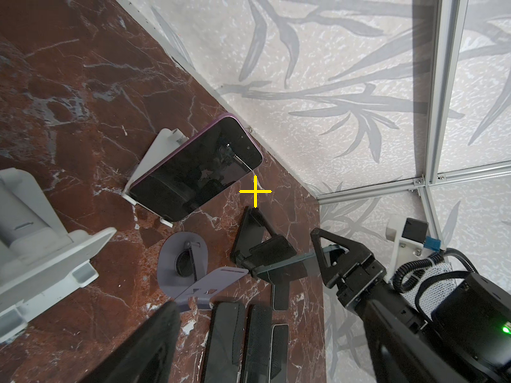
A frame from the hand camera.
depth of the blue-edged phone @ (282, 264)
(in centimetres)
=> 37.2 cm.
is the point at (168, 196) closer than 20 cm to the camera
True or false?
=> False.
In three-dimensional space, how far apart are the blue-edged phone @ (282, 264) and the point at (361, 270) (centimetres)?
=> 14.9 cm.
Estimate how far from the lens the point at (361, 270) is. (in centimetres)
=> 24.9 cm.
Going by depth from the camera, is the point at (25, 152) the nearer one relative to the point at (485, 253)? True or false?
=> True.
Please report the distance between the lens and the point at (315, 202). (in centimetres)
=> 82.6 cm.
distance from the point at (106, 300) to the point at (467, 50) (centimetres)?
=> 62.8 cm.
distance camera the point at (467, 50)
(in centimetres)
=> 34.2 cm.
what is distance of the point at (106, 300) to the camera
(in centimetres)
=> 23.8 cm.
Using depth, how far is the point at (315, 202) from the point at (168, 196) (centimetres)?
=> 65.9 cm.
